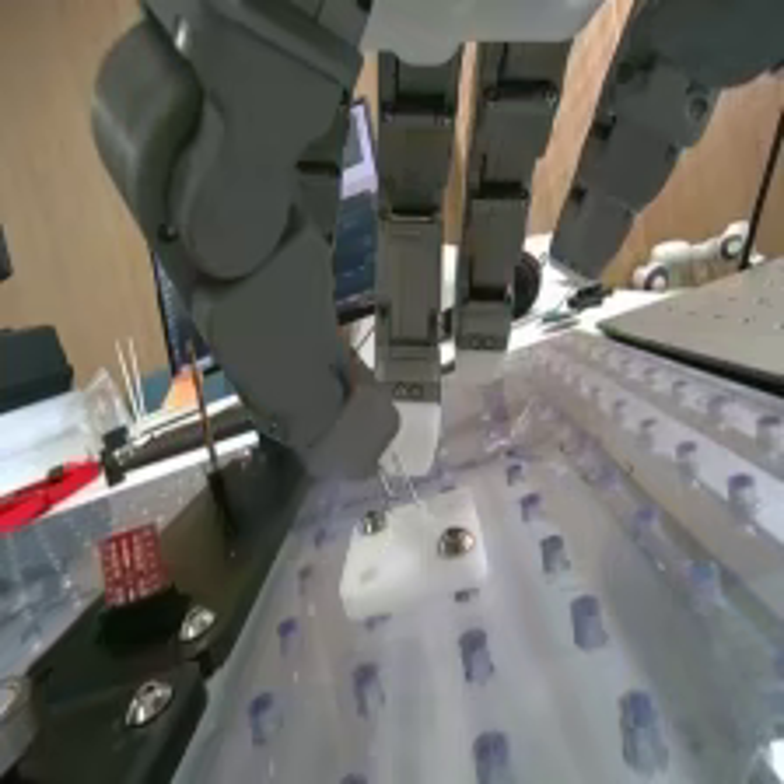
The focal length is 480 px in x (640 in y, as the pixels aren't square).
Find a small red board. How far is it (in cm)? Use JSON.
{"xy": [131, 561], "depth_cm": 14.9}
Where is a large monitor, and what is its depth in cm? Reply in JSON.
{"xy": [355, 232], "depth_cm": 96.4}
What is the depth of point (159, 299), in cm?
105.3
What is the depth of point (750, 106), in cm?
247.6
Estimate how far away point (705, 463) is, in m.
0.14
